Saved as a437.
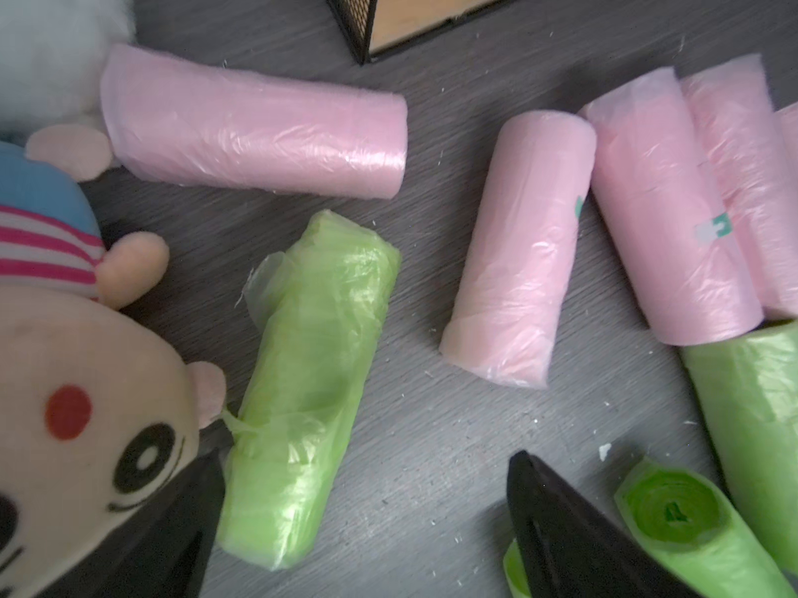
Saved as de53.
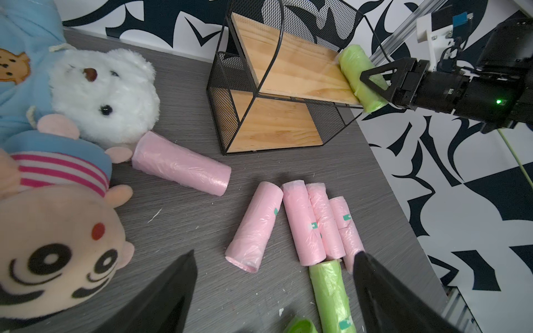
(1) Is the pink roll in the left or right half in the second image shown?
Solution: Left.
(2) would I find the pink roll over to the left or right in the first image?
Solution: Left.
